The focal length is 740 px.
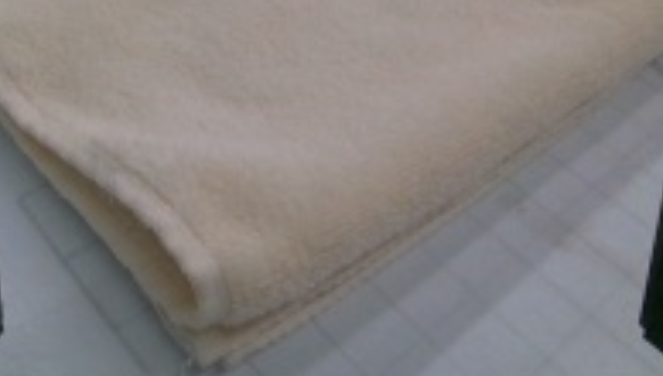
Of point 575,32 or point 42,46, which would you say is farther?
point 575,32

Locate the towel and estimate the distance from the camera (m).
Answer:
(326, 32), 0.221 m

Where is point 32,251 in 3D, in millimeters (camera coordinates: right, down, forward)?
(-76, 16, 182)

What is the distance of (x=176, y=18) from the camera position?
0.216m

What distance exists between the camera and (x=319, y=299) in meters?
0.185

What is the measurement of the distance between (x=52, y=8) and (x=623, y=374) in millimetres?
181

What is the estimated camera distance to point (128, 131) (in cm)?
17.8

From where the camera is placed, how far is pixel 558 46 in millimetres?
226

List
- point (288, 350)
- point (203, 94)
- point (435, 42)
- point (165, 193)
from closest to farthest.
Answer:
point (165, 193)
point (288, 350)
point (203, 94)
point (435, 42)

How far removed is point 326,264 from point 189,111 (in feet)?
0.191

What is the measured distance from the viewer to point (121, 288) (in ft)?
0.593

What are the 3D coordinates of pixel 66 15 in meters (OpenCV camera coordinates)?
(-0.077, -0.050, 0.206)

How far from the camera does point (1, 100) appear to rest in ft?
0.610

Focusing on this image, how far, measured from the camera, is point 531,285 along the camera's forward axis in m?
0.206

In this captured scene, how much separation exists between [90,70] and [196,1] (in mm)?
43

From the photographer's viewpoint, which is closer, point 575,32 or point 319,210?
point 319,210

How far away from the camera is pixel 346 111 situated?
0.196 meters

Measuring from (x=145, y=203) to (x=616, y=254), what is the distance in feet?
0.443
